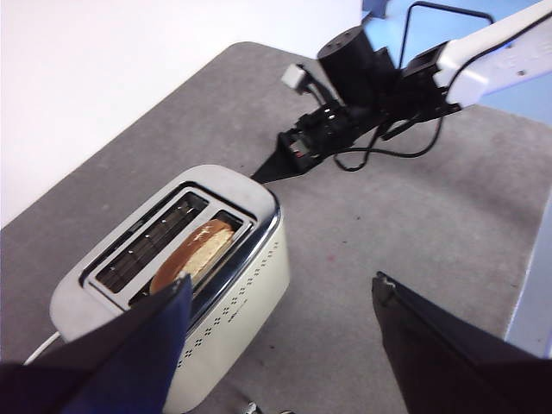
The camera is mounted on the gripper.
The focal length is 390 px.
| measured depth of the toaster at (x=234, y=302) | 0.416 m |
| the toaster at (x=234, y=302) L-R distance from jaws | 0.051 m left |
